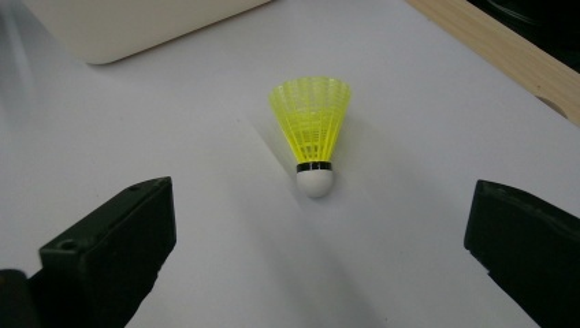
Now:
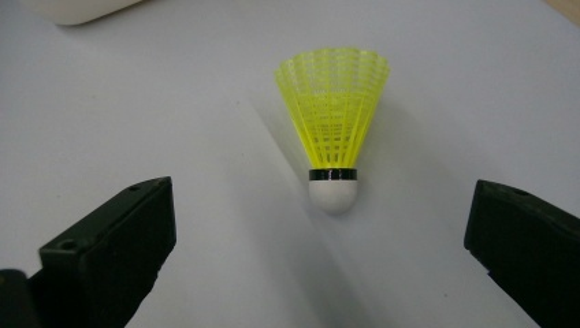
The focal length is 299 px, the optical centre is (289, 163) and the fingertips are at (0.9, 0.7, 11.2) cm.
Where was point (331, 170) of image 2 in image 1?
[312, 162]
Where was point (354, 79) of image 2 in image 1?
[326, 98]
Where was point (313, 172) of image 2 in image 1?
[299, 166]
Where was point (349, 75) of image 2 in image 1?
[322, 95]
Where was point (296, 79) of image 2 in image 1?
[284, 99]
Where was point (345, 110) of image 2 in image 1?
[320, 120]
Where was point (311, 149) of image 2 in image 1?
[297, 149]
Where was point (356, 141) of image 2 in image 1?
[330, 142]
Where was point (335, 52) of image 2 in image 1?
[312, 80]
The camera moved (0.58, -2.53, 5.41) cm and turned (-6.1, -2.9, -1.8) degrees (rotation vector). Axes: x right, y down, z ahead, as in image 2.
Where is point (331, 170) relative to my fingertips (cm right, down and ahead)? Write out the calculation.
Same point in image 1: (312, 162)
Lens distortion: small
Without the rotation = (312, 162) rotated by (6.1, 2.9, 1.8) degrees = (328, 131)
Parallax in y = 131 - 170 = -39 px
Pixels from centre = 131 - 163 = -32 px
Depth = (focal length * move down - pixels from centre * move ahead) / parallax = (299 * (-2.53) - (-32) * 5.41) / (-39) = (-756.47 - (-173.12)) / (-39) = -583.35 / (-39) = 15.0 cm
Right of the camera = (x - centre x) * depth / focal length = (331 - 289) * 15.0 / 299 = 2.1 cm
Down from the camera = (y - centre y) * depth / focal length = (170 - 163) * 15.0 / 299 = 0.4 cm
Offset = (right, down, depth) - fingertips = (2.1, 0.4, 15.0) - (0.9, 0.7, 11.2) = (1.2, -0.3, 3.8) cm
Between the fingers? no
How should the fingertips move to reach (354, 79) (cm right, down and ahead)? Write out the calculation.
Same point in image 1: (326, 98)
Lens distortion: small, but there's too little parallax to triangulate reliably
Depth ≈ 14.7 cm
Right of the camera = (x - centre x) * depth / focal length = (354 - 289) * 14.7 / 299 = 3.2 cm
Down from the camera = (y - centre y) * depth / focal length = (79 - 163) * 14.7 / 299 = -4.1 cm
Offset = (right, down, depth) - fingertips = (3.2, -4.1, 14.7) - (0.9, 0.7, 11.2) = (2.3, -4.8, 3.5) cm
Between the fingers? no
